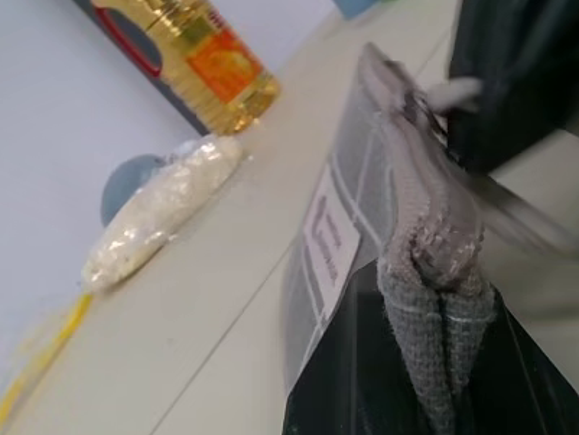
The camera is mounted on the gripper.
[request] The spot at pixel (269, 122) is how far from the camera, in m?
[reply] 0.591 meters
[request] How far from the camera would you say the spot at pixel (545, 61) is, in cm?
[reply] 8.3 centimeters
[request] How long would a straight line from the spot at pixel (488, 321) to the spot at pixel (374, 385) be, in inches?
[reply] 0.6 inches
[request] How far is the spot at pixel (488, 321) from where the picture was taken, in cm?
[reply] 6.5 centimeters
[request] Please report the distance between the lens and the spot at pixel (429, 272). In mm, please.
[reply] 66 millimeters
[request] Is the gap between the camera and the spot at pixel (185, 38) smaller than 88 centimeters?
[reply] yes
